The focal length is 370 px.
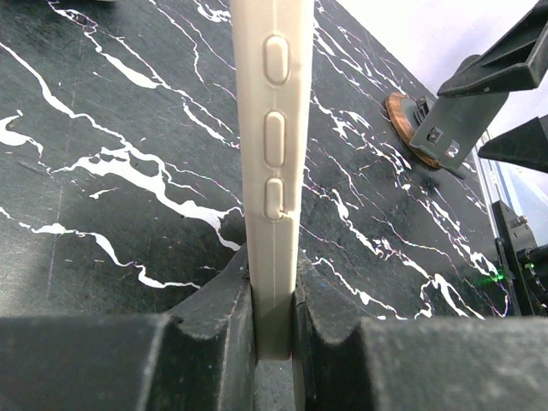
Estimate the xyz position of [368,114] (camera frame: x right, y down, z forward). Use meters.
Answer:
(0.086, -0.083, 0.335)

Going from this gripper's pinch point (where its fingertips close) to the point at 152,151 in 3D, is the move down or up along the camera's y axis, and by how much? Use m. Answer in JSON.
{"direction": "up", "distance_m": 0.043}

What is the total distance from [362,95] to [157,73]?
216mm

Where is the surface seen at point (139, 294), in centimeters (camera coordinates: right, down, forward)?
(-4.7, 3.2, 13.0)

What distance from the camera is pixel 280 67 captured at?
6.5 cm

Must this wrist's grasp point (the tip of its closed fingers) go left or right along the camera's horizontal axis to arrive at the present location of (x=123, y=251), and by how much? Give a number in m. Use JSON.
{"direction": "left", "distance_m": 0.054}

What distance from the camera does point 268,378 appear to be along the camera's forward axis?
144 millimetres

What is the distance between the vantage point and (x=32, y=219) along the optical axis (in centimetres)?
12.1

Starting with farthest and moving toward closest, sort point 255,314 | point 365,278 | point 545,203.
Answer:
1. point 545,203
2. point 365,278
3. point 255,314

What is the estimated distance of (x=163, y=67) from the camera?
0.652 feet

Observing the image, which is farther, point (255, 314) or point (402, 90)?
point (402, 90)

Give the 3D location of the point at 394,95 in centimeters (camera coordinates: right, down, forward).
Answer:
(12.6, -11.5, 38.5)

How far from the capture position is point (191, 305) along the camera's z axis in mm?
86

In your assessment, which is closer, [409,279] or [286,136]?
[286,136]

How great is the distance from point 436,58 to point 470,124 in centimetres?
19.7

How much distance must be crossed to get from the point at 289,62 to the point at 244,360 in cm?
6.4

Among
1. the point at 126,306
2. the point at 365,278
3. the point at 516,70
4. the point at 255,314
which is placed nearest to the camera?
the point at 255,314

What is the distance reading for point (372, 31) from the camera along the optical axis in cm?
47.3

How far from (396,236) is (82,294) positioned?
0.662ft

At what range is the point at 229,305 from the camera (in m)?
0.09

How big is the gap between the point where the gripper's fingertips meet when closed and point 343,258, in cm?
7.3

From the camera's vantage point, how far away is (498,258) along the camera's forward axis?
35.7cm

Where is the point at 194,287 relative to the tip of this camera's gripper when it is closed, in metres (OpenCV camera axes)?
(-0.030, 0.013, -0.005)

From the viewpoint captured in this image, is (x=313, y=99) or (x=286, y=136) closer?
(x=286, y=136)

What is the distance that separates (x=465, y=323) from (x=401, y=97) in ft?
1.31

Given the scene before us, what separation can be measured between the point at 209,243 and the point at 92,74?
0.09 meters

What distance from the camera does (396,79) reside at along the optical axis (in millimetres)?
441
